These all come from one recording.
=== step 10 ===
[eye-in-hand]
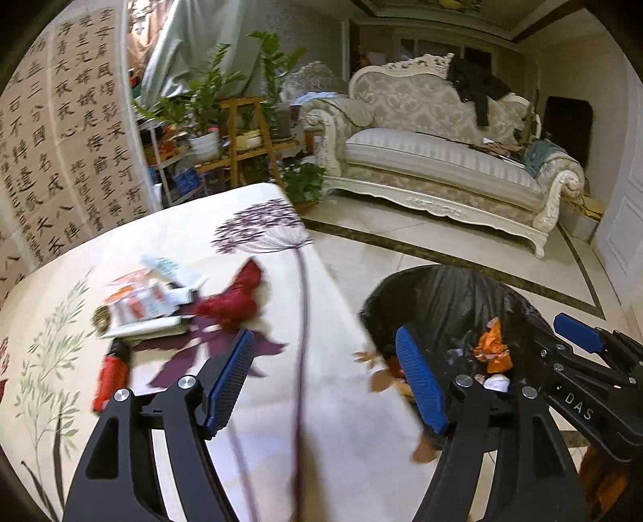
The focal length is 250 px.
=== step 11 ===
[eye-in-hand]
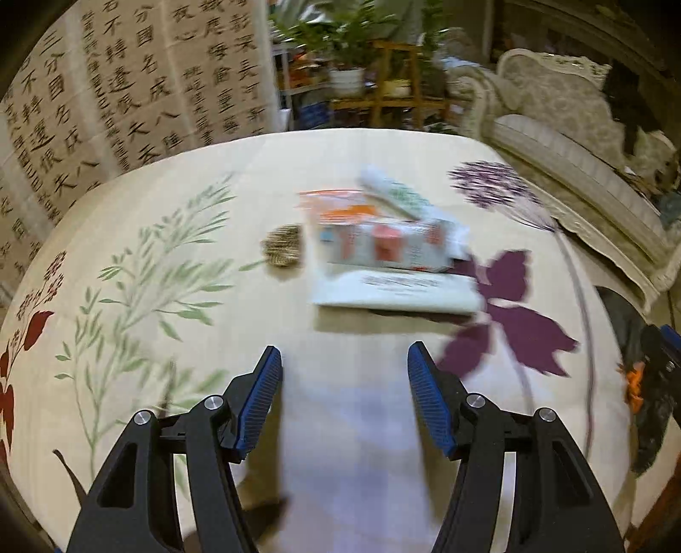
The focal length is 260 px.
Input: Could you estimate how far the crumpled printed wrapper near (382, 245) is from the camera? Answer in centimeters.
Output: 14.3
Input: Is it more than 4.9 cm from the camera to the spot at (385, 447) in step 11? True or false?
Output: true
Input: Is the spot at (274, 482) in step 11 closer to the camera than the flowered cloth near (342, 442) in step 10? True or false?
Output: true
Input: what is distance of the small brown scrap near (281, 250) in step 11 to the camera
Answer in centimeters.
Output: 15.5
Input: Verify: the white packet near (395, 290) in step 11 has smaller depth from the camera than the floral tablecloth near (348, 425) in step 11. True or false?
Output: false
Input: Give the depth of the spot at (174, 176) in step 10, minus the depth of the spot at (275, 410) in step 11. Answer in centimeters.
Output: 101.8
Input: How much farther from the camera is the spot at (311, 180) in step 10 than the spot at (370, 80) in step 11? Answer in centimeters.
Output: 51.7
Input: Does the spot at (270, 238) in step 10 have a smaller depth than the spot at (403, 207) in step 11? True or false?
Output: false
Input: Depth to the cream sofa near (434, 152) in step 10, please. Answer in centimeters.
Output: 118.2
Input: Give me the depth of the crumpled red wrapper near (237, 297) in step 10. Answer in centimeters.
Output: 17.1
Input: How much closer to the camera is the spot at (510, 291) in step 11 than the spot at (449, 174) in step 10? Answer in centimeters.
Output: 104.1
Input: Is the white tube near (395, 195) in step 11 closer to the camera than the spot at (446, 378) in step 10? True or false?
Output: false
